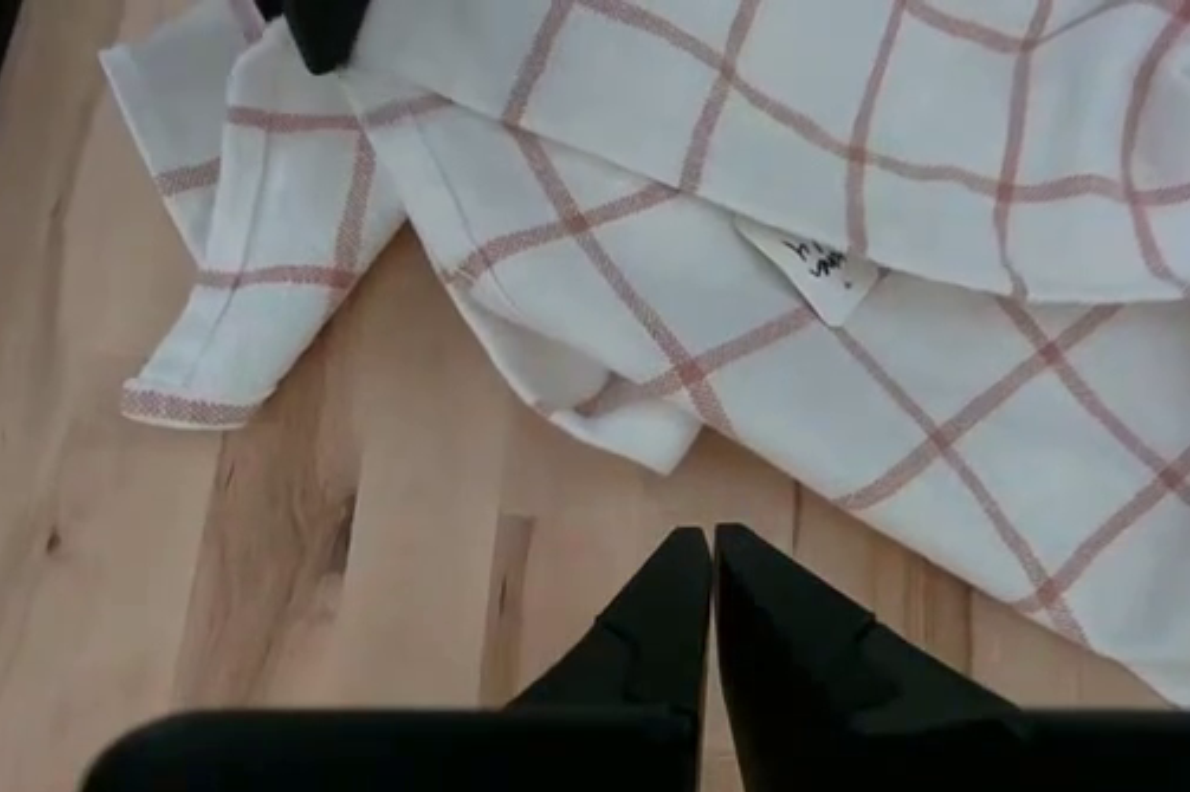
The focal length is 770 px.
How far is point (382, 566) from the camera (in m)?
0.24
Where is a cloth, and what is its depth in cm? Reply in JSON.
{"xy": [1091, 405], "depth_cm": 26.2}
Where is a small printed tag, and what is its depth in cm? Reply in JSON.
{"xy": [833, 275], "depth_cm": 25.5}
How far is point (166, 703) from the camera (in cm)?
22.4
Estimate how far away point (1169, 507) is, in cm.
25.6
